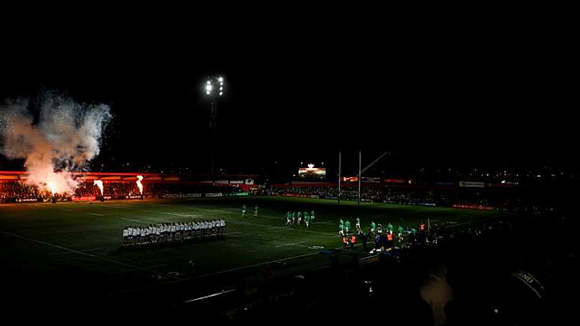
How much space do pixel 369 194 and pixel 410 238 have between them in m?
47.2

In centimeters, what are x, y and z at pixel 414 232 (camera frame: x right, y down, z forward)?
(658, 368, 2308)

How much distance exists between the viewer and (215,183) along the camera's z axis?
75.5 m

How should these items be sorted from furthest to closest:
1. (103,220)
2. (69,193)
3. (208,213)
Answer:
(69,193)
(208,213)
(103,220)

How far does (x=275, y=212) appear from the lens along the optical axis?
148 ft

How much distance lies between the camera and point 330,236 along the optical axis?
92.8 feet

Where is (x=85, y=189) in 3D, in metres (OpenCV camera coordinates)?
(-27.23, 3.60, 57.43)

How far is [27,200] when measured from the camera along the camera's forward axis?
51407mm

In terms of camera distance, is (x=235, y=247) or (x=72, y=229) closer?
(x=235, y=247)

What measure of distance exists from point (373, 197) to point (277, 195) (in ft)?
62.4

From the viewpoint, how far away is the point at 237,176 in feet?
259

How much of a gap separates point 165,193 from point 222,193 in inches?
386

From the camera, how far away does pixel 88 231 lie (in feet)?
95.1

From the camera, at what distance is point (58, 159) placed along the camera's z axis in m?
55.8

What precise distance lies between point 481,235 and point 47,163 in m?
57.2

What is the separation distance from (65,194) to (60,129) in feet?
26.8

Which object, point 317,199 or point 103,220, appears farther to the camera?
point 317,199

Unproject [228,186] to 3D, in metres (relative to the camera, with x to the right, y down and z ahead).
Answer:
(-10.90, 4.09, 76.45)

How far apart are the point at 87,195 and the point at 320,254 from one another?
44.9 metres

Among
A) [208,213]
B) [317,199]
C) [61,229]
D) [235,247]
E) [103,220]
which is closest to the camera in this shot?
[235,247]

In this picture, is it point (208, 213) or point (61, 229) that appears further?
point (208, 213)

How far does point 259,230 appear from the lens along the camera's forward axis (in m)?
31.3

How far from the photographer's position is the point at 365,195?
2630 inches
